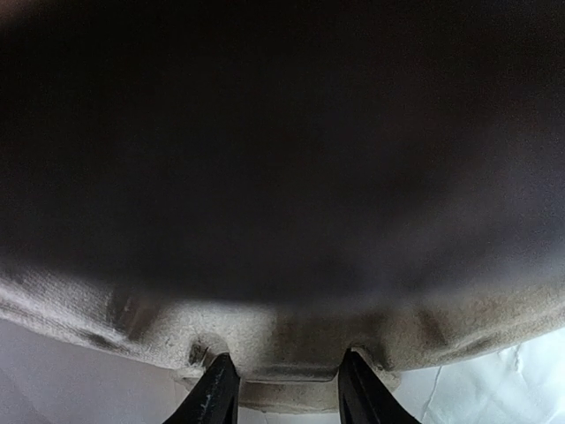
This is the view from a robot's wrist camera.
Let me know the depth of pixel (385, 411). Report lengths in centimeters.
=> That's 5.6 centimeters.
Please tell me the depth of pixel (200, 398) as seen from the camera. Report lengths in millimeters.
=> About 63 millimeters.
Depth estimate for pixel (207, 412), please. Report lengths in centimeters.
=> Around 5.9 centimeters.
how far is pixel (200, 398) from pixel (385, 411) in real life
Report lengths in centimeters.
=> Around 4.5 centimeters, point to point.
